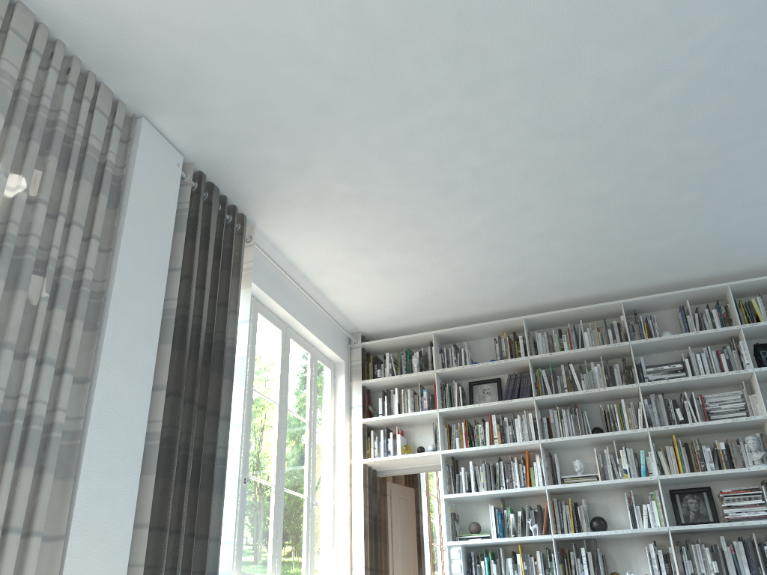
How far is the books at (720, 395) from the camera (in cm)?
530.6
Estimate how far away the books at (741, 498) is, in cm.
496.8
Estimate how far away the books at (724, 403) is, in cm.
527.2
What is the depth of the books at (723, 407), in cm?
526.0
